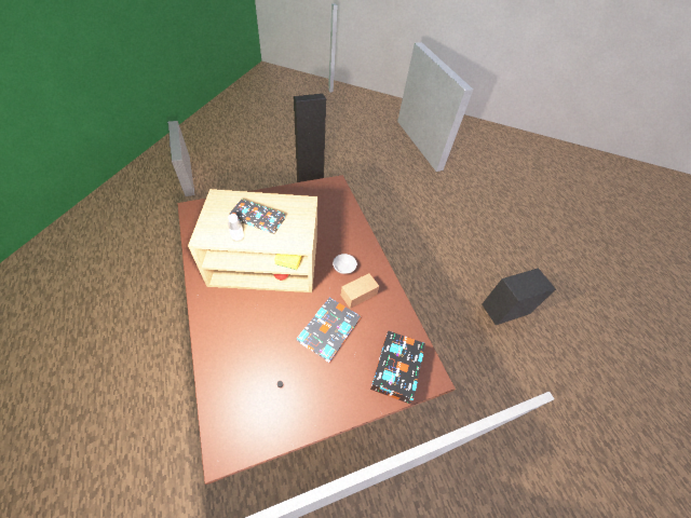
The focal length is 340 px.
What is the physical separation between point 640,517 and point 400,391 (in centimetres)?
164.2

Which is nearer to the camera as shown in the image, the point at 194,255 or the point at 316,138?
the point at 194,255

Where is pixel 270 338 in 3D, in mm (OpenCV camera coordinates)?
(-300, 317, 1364)

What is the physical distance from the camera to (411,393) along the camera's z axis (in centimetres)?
121.5

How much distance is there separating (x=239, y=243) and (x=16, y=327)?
6.071 feet

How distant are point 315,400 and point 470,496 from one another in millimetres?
1132

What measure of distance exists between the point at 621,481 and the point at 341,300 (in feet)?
6.019

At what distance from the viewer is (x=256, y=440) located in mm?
1142

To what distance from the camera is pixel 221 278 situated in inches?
58.90

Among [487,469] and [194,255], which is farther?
[487,469]

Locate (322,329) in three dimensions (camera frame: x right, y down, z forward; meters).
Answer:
(-0.095, 0.289, 1.391)

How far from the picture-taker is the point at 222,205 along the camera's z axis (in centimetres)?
139.7

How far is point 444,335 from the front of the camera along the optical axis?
2269 mm

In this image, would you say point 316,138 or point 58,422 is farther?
point 316,138

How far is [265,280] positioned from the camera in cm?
151.0

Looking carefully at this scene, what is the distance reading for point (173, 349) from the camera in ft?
6.798

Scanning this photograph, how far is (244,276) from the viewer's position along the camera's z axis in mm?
1512
